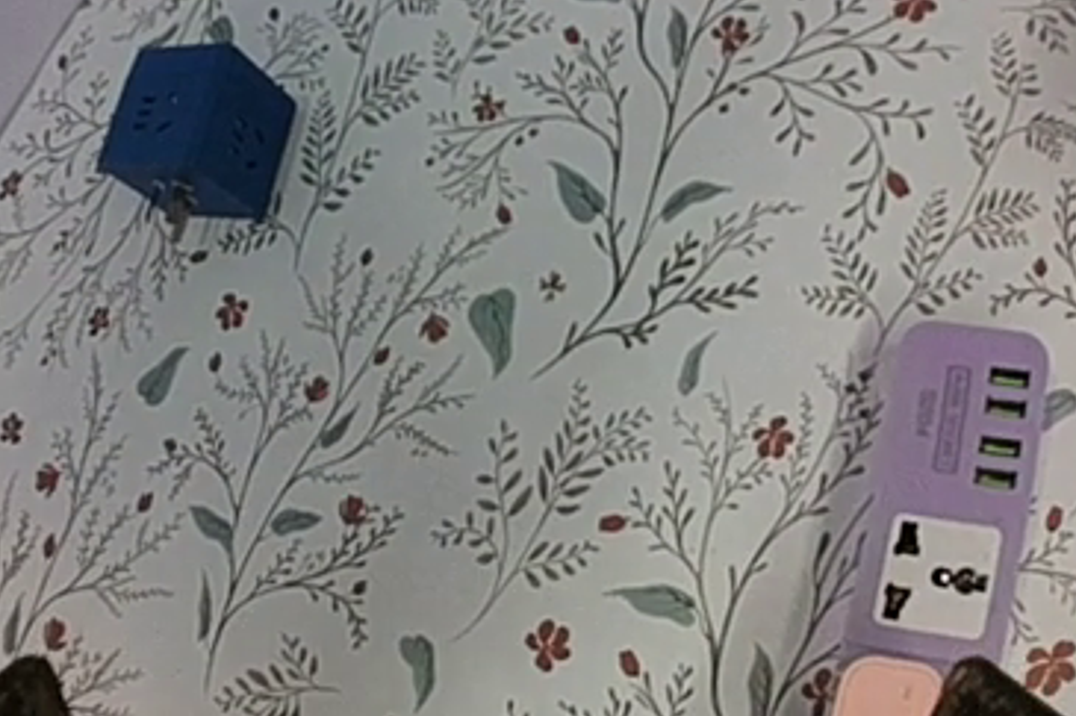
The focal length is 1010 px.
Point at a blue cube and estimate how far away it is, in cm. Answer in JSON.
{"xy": [201, 122], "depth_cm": 40.3}
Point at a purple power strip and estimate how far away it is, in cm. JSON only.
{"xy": [962, 422], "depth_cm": 27.8}
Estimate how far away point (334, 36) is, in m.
0.473
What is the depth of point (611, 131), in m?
0.398
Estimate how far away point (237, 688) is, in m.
0.360
